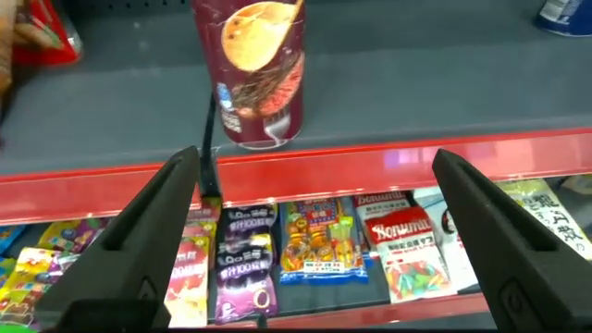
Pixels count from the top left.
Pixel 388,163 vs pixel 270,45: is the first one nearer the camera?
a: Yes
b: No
b
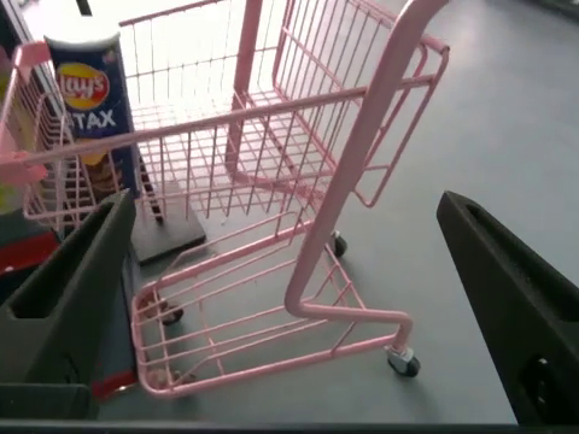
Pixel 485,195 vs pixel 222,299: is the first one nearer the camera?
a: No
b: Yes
a
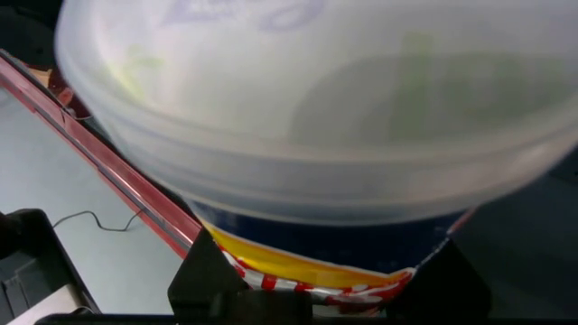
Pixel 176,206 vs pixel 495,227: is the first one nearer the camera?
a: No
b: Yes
a
